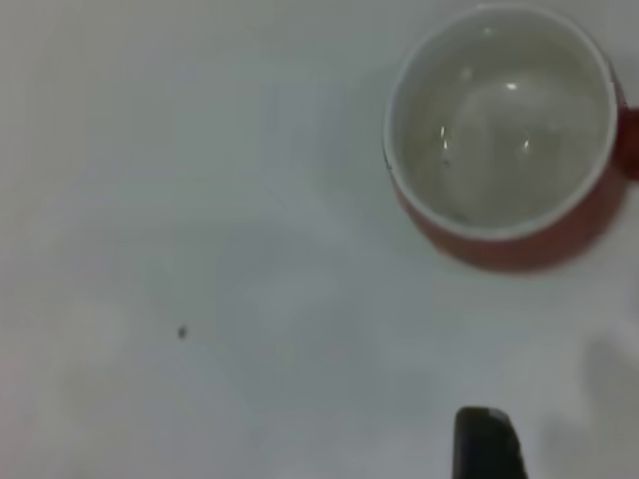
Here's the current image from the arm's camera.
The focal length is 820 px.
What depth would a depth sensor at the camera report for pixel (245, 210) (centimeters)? I'd estimate 37.9 centimetres.
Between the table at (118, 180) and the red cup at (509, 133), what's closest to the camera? The red cup is nearer the lens.
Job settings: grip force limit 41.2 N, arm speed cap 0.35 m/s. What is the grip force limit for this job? The grip force limit is 41.2 N.
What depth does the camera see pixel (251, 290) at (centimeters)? Roughly 37.3 centimetres.
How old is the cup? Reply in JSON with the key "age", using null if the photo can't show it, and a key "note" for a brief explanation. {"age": null, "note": "The photo can't show how old the cup is."}
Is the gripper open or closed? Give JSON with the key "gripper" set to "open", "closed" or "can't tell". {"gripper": "can't tell"}
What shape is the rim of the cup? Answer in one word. Round
